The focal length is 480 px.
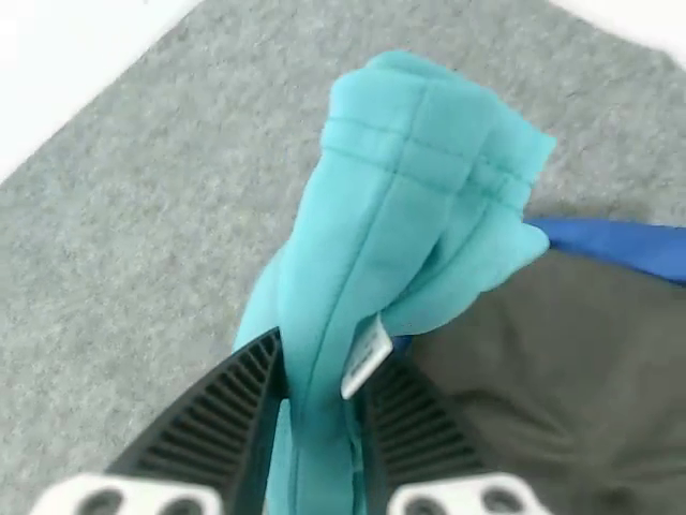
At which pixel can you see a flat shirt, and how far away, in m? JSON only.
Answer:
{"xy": [537, 397], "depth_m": 0.229}

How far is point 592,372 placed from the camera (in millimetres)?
225

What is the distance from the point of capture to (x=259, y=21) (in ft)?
1.27

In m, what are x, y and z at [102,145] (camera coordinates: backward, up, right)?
(-0.372, 0.086, -0.192)

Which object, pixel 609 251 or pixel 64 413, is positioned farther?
pixel 64 413

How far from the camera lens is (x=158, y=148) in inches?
14.26

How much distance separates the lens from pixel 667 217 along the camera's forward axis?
28.7cm

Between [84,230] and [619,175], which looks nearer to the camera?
[619,175]

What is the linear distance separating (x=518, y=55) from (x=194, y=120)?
0.787 ft

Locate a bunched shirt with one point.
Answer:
[408,215]

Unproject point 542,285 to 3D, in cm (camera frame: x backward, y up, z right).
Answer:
(-24.5, -1.4, 9.6)

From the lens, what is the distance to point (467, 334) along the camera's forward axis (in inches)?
9.78

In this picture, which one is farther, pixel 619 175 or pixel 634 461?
pixel 619 175

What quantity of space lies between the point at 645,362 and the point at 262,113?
0.947 feet

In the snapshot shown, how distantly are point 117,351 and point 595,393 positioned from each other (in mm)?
279

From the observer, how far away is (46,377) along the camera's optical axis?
12.40 inches

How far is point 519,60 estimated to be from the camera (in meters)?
0.34

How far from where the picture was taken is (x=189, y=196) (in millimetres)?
344

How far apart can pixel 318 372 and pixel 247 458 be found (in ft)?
0.12
